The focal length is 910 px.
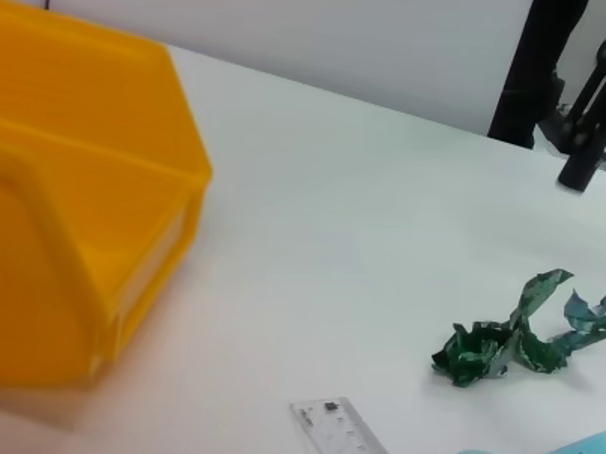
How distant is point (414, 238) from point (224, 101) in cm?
20.8

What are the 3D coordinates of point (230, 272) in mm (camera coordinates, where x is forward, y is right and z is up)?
(504, -39, -25)

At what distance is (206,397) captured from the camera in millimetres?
417

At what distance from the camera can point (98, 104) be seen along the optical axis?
0.449 metres

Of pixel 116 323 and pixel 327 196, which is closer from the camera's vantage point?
pixel 116 323

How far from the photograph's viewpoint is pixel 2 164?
1.068ft

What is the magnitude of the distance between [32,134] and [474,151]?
0.378 m

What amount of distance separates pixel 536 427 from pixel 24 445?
0.234m

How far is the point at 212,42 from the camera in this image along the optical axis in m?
0.791

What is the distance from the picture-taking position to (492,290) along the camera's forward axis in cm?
54.7

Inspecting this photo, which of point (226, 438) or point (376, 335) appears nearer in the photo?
point (226, 438)

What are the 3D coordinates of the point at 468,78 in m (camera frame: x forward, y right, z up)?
(0.771, 0.141, 0.127)

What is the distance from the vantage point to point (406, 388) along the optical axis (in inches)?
17.77

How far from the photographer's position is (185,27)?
78.8 centimetres

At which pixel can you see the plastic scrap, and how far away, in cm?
(527, 332), 47.0 cm

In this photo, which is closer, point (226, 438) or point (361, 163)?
point (226, 438)

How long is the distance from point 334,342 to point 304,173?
184mm

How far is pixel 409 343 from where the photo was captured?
483 mm
